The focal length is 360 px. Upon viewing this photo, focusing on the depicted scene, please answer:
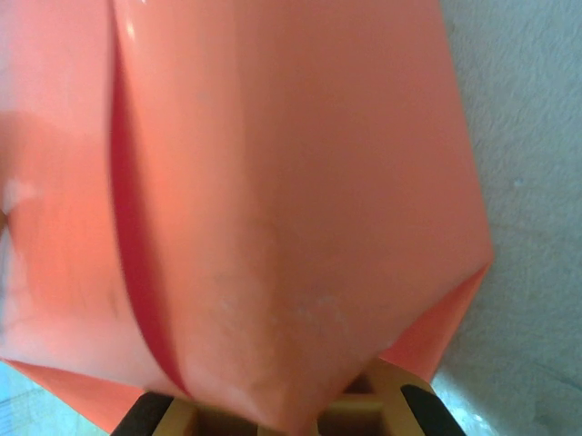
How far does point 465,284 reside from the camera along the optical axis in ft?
0.273

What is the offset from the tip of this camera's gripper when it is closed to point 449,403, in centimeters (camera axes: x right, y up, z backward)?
(4.0, -1.4, 0.4)

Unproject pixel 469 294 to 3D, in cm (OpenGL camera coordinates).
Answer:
(4.3, -1.9, -8.4)

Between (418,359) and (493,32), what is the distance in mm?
80

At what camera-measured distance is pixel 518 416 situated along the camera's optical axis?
8.0cm

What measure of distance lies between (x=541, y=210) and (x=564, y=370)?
33mm

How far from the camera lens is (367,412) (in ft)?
0.196

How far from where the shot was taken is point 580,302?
71 millimetres

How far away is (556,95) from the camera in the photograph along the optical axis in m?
0.071

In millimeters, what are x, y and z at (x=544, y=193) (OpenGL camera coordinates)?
(53, 5, -74)

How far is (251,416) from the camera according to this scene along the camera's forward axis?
0.058 meters

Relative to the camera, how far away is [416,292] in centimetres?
7.9

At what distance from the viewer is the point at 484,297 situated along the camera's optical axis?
83mm

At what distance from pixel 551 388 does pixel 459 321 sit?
21 millimetres

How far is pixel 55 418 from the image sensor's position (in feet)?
1.174

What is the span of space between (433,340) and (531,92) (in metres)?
0.061

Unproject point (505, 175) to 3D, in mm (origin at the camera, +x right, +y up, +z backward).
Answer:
(48, 9, -78)

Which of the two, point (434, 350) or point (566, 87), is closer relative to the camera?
point (566, 87)

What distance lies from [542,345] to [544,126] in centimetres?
4.6

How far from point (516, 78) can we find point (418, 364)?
72 millimetres

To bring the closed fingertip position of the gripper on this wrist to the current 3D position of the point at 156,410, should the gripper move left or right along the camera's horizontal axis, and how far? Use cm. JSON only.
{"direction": "left", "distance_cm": 2.2}

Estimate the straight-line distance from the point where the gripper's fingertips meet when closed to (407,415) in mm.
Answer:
42
